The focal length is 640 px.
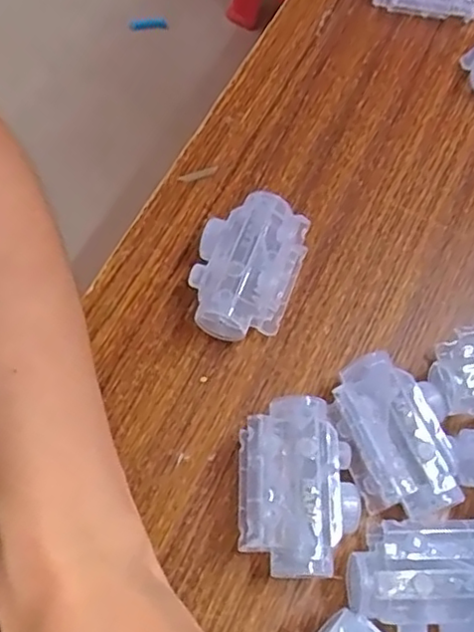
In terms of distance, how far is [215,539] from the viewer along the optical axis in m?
0.258

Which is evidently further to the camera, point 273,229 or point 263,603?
point 273,229

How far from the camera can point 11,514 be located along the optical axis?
197 mm

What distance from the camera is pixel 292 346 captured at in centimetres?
29.9

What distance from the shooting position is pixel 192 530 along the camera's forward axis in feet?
0.853

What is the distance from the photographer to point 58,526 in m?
0.195

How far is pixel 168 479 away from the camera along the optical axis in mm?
268

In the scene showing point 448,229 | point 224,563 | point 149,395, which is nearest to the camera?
point 224,563

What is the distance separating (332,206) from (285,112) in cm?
6.6

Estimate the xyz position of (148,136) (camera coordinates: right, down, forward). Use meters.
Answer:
(-0.235, -0.475, 1.759)

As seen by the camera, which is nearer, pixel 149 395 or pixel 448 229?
pixel 149 395

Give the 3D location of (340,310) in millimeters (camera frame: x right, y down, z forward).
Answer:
(50, -3, 308)

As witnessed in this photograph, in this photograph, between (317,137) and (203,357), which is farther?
(317,137)

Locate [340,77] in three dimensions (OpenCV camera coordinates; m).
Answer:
(0.058, -0.133, 0.366)

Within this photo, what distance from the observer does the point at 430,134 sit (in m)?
0.356

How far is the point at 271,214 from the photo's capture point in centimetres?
30.4

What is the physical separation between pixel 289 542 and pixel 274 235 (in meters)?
0.135

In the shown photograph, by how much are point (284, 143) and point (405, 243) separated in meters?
0.085

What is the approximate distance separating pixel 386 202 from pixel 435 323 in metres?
0.073

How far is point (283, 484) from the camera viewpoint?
24.2cm

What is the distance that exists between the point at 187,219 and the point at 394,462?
157 millimetres

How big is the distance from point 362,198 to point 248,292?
3.83 inches

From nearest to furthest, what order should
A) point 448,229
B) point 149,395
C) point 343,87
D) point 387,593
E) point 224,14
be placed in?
point 387,593 < point 149,395 < point 448,229 < point 343,87 < point 224,14
